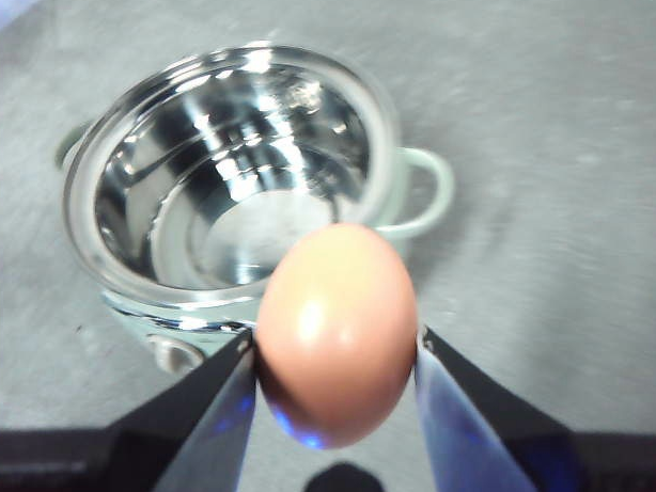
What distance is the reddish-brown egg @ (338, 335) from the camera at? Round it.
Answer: 10 cm
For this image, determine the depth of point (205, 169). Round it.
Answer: 45 cm
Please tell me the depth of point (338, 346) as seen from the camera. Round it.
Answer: 10 cm
